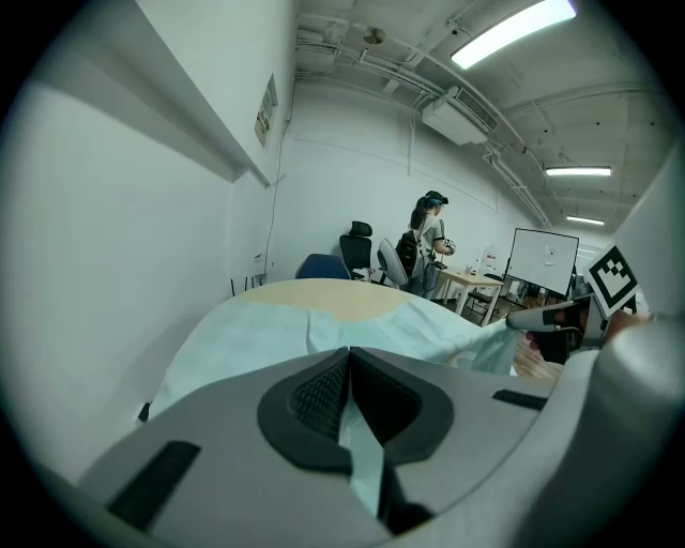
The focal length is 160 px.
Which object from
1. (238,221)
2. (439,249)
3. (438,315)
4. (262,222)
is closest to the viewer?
(438,315)

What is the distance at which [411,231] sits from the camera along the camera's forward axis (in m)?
1.328

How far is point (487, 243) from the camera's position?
275.8 centimetres

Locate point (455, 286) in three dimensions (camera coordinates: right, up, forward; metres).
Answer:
(2.081, -0.287, 2.681)

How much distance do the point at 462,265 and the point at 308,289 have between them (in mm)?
3136

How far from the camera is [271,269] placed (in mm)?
1682

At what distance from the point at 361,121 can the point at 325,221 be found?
1396 mm

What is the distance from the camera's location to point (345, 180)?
5.906ft

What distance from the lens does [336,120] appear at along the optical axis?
1546 millimetres

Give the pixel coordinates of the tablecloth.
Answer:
(359,456)

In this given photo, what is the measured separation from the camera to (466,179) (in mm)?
2216

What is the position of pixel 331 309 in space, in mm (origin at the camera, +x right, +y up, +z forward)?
(-47, -139, 567)

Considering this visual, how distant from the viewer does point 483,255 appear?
2796 millimetres

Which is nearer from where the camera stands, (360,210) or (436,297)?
(360,210)

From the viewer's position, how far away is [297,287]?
2.370ft

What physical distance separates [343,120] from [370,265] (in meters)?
1.898

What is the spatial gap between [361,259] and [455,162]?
2.353 metres

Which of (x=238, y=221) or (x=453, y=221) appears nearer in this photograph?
(x=238, y=221)
